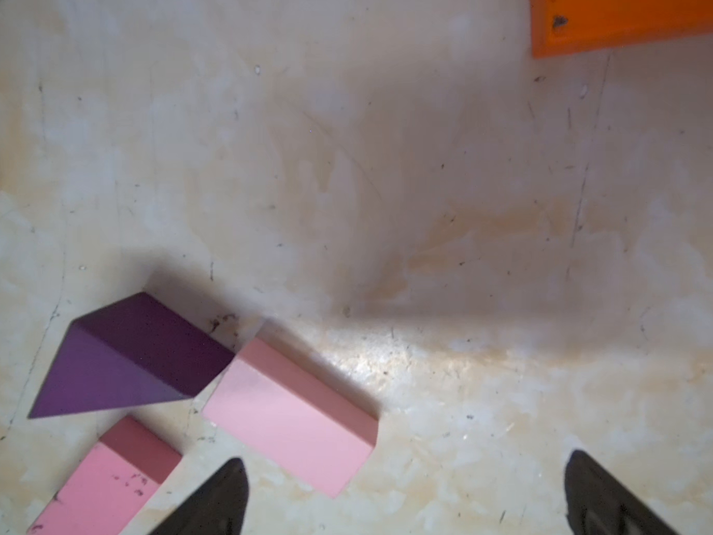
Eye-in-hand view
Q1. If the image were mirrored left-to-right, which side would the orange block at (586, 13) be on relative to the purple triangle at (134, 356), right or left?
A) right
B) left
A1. B

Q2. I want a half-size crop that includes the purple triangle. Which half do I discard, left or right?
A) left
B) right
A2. B

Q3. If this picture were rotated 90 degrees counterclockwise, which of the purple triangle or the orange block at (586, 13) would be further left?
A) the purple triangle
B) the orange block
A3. B

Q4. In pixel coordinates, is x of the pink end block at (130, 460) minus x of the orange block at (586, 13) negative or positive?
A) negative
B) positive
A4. A

